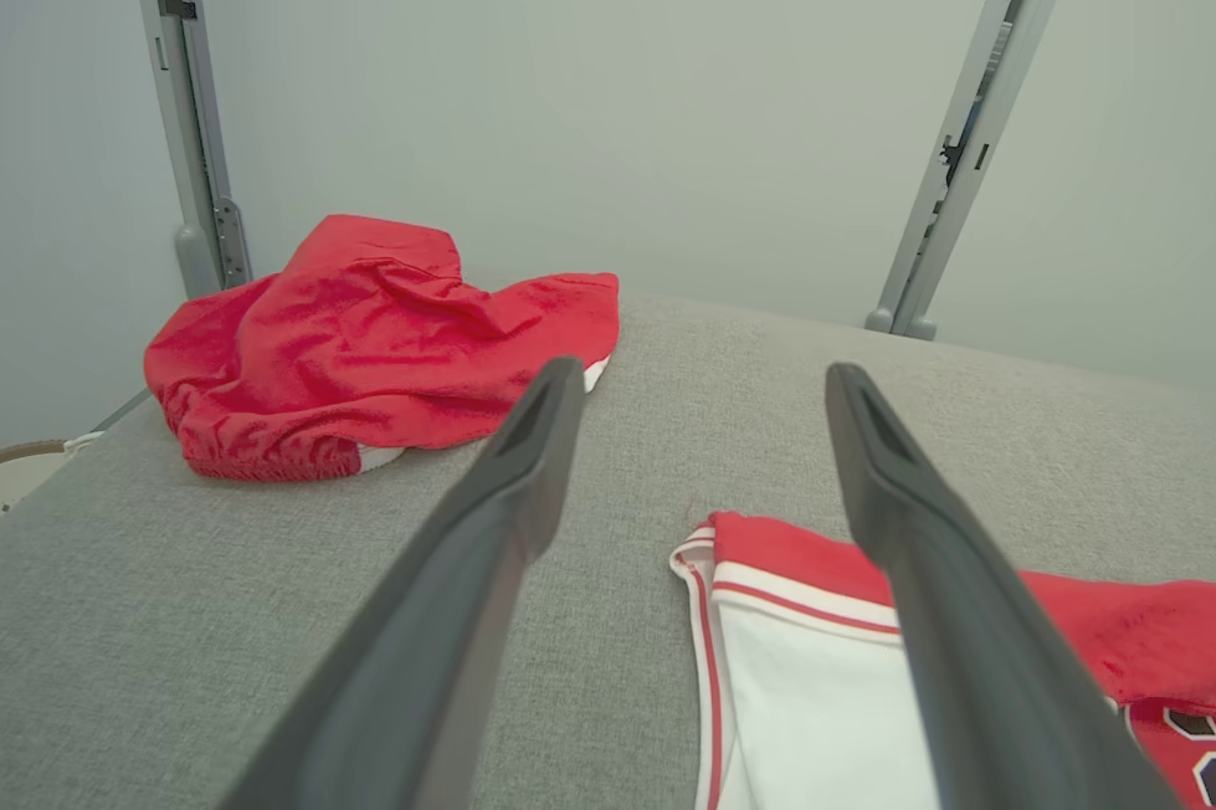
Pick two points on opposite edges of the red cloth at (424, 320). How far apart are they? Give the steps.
Real span ≈ 26.3 cm
Edges: (157, 397), (589, 274)
Span in the image = sqrt((589 - 157)^2 + (397 - 274)^2) = 449 px
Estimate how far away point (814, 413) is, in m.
0.39
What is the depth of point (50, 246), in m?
0.55
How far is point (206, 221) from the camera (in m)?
0.83
